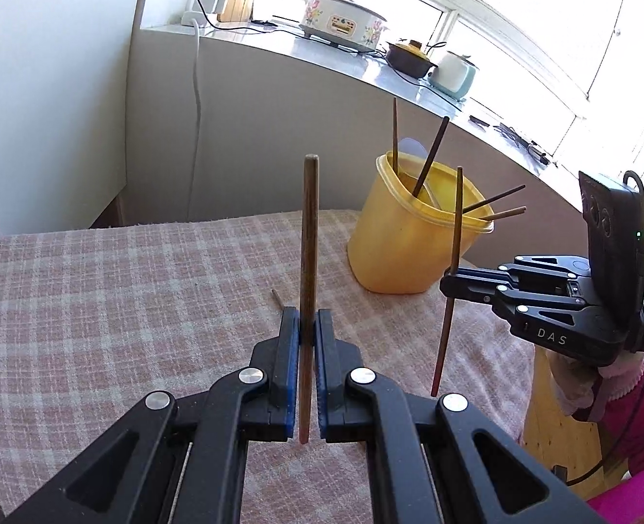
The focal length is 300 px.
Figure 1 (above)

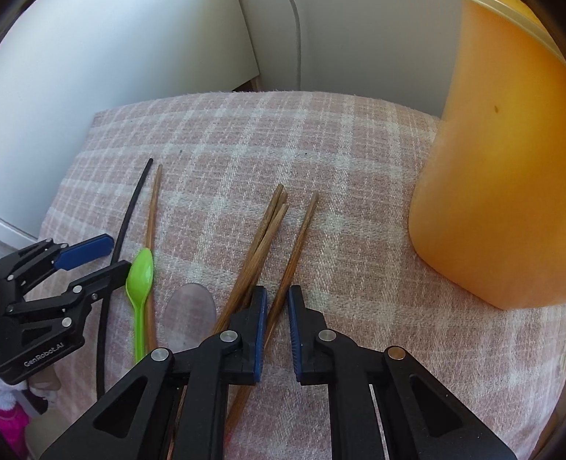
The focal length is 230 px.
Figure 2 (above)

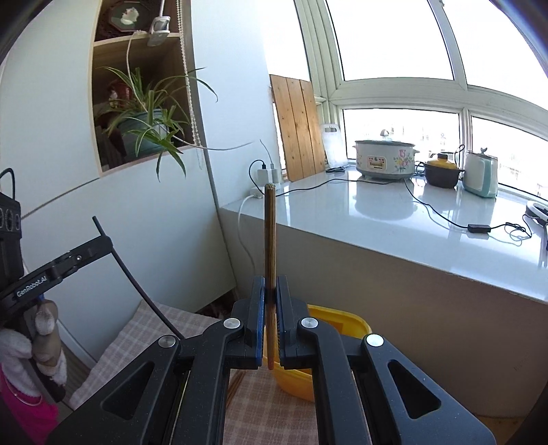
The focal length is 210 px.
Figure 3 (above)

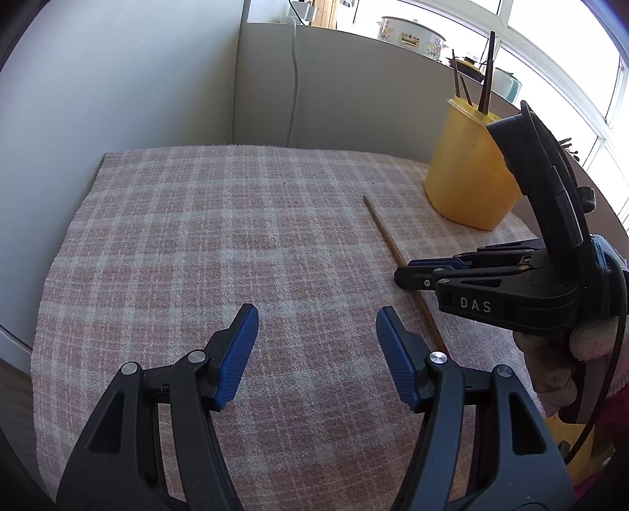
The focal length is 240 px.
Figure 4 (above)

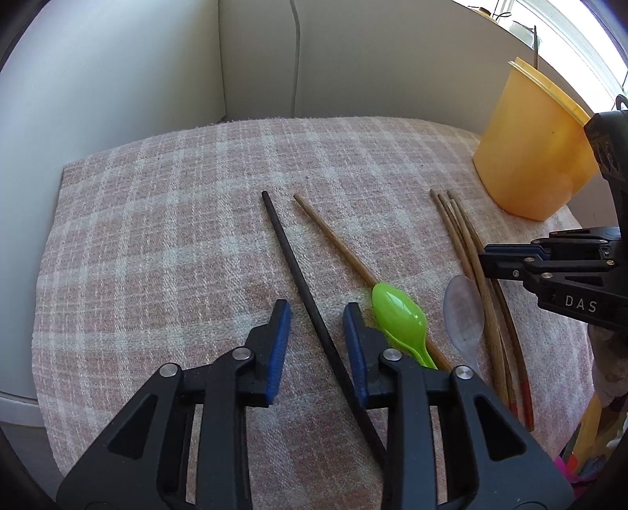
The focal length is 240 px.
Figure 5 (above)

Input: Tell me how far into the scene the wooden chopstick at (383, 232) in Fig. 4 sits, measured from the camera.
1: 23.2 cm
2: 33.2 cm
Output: 1
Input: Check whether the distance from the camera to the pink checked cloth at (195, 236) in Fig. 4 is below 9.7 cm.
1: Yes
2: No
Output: 2
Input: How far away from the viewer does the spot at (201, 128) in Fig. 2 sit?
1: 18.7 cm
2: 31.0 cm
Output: 1
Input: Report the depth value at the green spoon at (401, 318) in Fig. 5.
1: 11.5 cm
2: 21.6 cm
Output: 1
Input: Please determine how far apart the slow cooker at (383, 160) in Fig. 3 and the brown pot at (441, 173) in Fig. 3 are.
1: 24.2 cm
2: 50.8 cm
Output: 1
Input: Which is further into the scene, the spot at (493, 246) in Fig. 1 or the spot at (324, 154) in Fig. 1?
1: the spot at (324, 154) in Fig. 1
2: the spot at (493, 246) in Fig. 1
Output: 2
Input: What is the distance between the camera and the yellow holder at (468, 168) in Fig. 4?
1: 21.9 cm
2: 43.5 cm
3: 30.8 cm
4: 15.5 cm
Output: 1
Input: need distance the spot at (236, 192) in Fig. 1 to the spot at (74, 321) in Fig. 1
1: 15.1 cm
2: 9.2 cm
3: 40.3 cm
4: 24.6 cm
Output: 3
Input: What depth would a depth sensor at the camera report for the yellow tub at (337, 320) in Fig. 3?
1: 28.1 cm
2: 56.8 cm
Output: 1
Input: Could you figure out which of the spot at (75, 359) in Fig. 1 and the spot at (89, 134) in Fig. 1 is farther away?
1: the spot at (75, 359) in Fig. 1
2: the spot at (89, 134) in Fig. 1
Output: 2
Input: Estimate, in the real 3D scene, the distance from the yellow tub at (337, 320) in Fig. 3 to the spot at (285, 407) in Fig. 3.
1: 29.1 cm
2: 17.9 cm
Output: 2
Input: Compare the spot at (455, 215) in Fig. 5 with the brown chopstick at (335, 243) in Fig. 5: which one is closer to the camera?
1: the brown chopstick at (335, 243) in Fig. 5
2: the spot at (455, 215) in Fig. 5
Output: 1
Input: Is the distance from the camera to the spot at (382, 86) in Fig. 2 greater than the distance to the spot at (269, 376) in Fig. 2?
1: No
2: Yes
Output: 2
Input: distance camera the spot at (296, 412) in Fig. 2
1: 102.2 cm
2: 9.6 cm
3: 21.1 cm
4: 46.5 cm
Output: 2
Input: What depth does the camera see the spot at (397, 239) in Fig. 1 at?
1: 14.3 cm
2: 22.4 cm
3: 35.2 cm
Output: 3
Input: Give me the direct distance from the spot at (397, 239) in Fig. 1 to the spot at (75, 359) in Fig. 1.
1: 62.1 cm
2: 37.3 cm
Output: 2
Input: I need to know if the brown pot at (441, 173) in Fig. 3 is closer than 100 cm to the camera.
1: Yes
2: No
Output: 1
